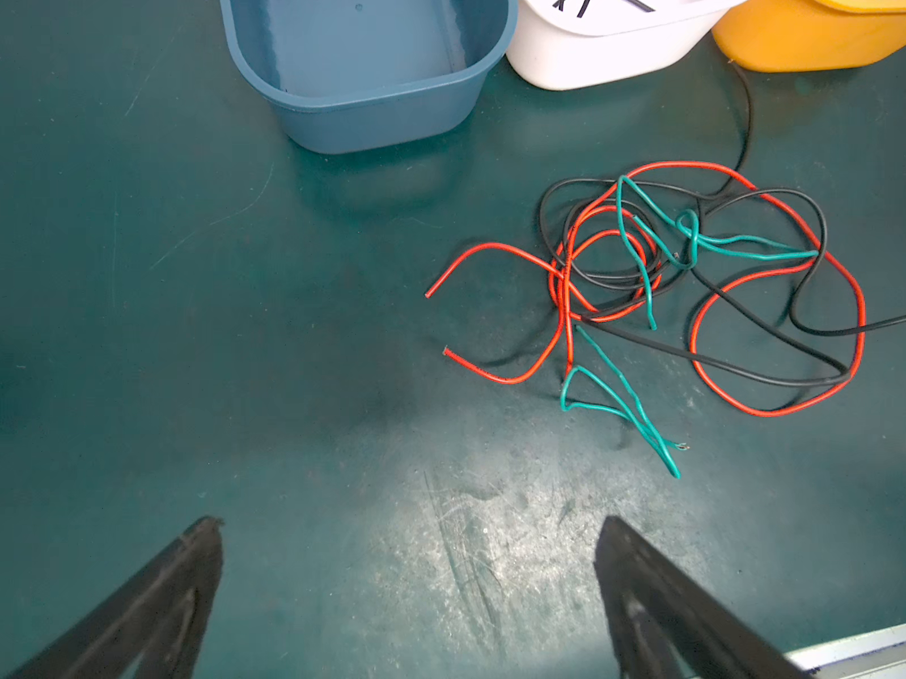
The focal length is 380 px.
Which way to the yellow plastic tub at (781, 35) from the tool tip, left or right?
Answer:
right
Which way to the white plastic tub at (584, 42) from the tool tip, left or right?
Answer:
right
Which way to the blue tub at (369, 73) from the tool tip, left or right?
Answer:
left
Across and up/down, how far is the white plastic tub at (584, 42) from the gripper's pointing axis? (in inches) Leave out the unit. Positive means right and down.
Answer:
4.4, -5.0
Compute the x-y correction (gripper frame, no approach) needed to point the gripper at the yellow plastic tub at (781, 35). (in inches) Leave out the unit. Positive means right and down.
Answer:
10.0, -5.3
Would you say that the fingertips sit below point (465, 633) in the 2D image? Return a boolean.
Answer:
false
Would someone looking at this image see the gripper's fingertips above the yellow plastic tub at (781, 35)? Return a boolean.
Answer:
false
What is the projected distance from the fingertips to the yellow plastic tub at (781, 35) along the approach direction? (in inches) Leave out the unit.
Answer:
9.5
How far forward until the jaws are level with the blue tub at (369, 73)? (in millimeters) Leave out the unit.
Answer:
263
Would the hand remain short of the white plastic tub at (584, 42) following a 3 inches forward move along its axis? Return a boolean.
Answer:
true
